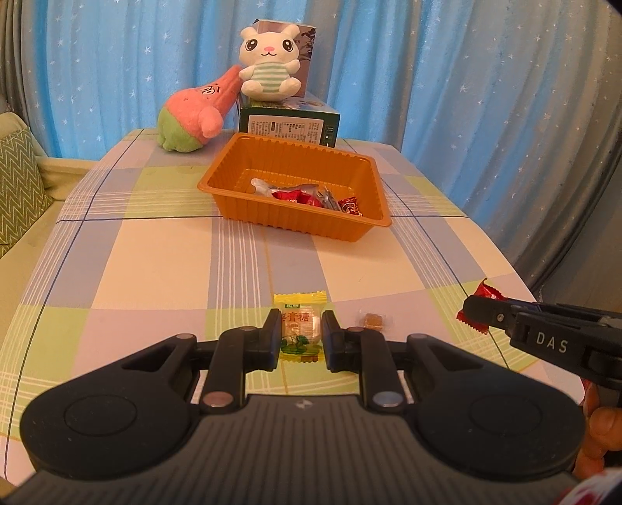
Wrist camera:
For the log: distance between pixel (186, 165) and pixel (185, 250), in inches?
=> It comes to 10.1 in.
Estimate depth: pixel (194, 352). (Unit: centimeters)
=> Roughly 8.8 cm from the viewpoint.
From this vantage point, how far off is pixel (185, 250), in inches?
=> The camera is 14.6 in from pixel (185, 250).
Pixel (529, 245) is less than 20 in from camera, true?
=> Nope.
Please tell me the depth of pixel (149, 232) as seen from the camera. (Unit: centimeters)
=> 38.2 cm from the camera.
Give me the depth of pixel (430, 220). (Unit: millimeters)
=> It's 537 mm away.
